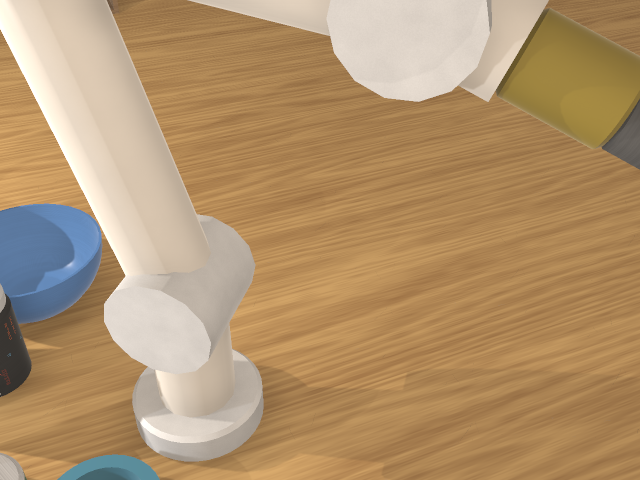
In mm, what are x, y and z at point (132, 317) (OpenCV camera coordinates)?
(-151, 63, 583)

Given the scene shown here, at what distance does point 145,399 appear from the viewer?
27.00 inches

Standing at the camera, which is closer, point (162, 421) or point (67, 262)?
point (162, 421)

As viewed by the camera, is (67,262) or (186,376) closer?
(186,376)

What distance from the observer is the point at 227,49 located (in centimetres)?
145.7

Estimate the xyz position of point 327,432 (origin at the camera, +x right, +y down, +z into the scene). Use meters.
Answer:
(0.007, 0.186, 0.698)

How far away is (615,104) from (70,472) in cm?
52.8

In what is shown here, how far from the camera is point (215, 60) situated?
1.413m

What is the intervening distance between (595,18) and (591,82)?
1.328m

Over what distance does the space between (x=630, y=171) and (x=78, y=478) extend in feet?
2.858

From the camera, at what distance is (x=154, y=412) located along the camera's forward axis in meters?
0.673

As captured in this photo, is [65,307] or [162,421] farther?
[65,307]

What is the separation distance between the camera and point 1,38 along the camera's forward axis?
150.4cm

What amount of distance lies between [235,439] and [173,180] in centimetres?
26.0

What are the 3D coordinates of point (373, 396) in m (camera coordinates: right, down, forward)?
(0.054, 0.159, 0.734)

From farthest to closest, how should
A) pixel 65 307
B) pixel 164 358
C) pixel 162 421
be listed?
pixel 65 307
pixel 162 421
pixel 164 358

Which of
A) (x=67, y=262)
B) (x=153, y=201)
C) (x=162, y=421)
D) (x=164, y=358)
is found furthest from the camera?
(x=67, y=262)

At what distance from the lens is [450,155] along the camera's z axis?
1120 mm

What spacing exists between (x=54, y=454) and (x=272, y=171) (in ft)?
1.760

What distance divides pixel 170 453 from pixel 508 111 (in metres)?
0.847

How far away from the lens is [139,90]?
1.717ft

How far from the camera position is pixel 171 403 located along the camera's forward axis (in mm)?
664

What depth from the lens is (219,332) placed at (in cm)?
59.4
